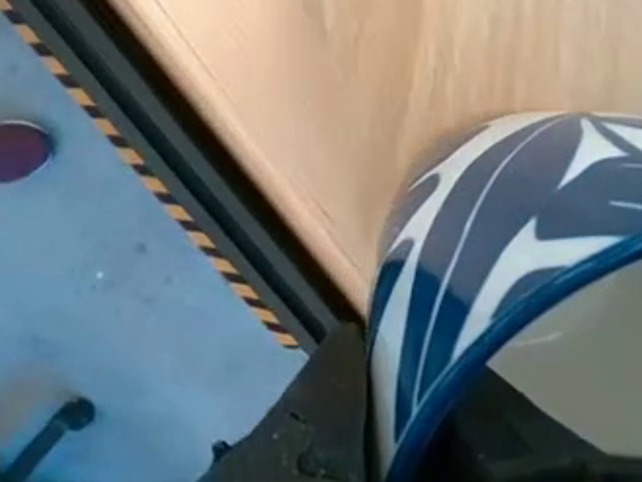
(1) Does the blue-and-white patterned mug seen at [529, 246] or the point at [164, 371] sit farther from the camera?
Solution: The point at [164, 371], by depth.
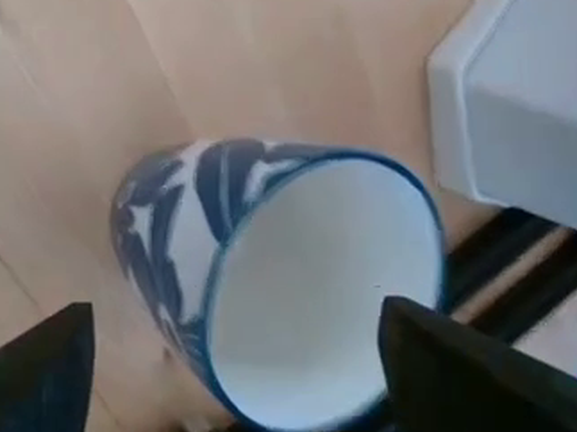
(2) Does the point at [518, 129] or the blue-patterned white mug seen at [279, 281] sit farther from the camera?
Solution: The point at [518, 129], by depth.
